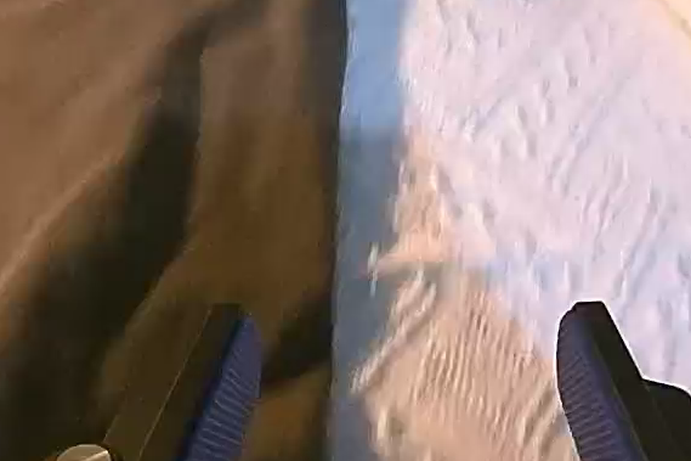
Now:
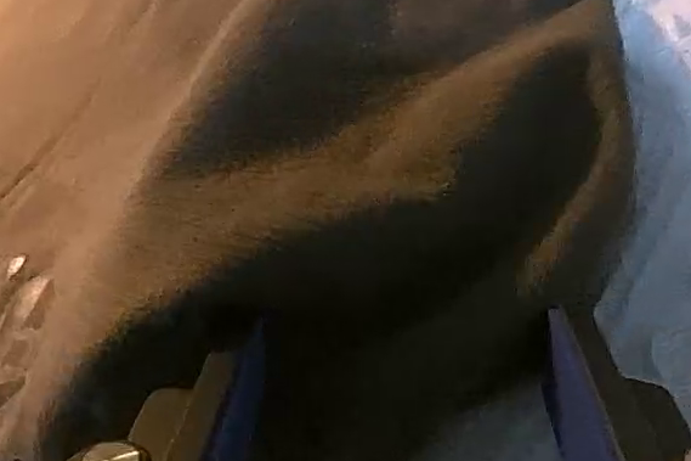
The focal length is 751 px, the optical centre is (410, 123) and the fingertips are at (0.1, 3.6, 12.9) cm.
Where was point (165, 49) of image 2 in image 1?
out of view
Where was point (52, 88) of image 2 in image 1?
out of view
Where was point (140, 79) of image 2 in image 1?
out of view
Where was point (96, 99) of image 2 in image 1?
out of view
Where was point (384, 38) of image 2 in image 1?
[91, 407]
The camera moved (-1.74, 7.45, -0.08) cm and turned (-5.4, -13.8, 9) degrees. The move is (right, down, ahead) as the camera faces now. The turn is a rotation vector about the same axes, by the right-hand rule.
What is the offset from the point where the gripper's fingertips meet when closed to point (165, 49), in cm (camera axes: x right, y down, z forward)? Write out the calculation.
Match in image 1: out of view, so can't triangulate
Estimated depth ≈ 19.9 cm
Right of the camera ≈ -6.8 cm
Down from the camera ≈ -2.0 cm
From the fingertips = (right, down, depth) − fingertips = (-6.8, -2.0, 19.9) − (0.1, 3.6, 12.9) = (-6.9, -5.6, 7.0) cm
Is that point where the fingertips would close? no
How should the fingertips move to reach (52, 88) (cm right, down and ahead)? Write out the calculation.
Match in image 1: out of view, so can't triangulate
Estimated depth ≈ 20.8 cm
Right of the camera ≈ -10.8 cm
Down from the camera ≈ -1.0 cm
From the fingertips = (right, down, depth) − fingertips = (-10.8, -1.0, 20.8) − (0.1, 3.6, 12.9) = (-10.9, -4.6, 7.9) cm
Is that point where the fingertips would close? no
